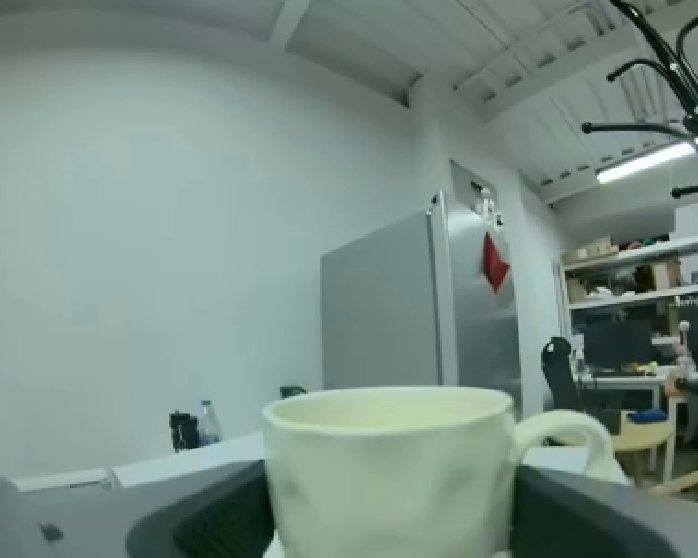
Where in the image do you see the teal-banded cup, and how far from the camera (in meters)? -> teal-banded cup not found
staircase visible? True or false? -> false
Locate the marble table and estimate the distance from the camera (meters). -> no marble table in this image
